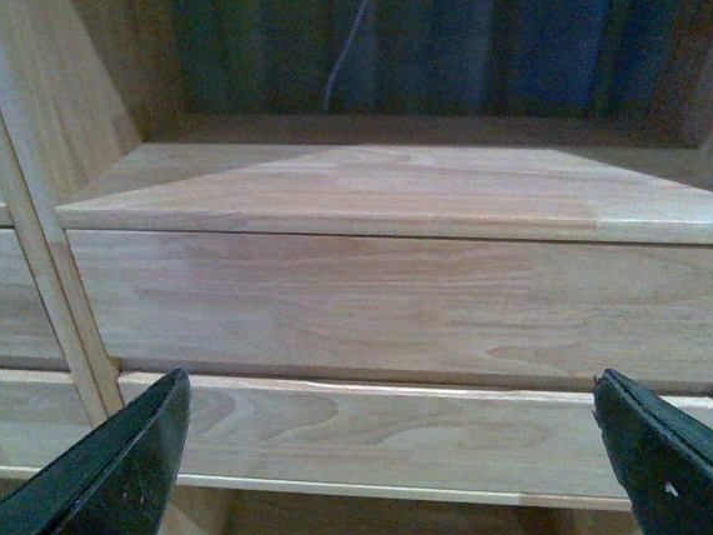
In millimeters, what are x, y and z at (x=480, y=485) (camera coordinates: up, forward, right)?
(-231, 522, 131)

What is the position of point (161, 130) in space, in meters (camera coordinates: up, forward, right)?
(0.154, 0.557, -0.220)

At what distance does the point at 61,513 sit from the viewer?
0.062m

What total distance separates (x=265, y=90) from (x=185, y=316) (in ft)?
1.401

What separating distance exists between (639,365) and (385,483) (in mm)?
278

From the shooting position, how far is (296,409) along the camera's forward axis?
0.476 meters

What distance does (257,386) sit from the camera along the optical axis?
0.466 m

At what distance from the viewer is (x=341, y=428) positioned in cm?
48.5

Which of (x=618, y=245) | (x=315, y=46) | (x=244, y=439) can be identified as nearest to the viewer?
(x=618, y=245)

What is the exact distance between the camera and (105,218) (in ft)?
1.238

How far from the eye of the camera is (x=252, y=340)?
1.429ft

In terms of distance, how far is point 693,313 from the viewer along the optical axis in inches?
15.52

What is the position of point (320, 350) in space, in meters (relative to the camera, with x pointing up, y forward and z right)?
(-0.073, 0.438, -0.032)

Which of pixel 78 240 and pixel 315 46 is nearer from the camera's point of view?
pixel 78 240

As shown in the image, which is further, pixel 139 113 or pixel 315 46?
pixel 315 46

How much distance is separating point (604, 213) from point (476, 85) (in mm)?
404

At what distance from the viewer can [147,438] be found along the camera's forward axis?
3.14 inches

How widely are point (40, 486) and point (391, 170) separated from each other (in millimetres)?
408

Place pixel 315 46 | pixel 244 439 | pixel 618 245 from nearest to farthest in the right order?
pixel 618 245
pixel 244 439
pixel 315 46

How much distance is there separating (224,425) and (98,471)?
0.455 meters

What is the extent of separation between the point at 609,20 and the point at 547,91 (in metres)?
0.109

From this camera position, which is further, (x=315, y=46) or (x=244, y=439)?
(x=315, y=46)

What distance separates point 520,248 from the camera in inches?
14.63
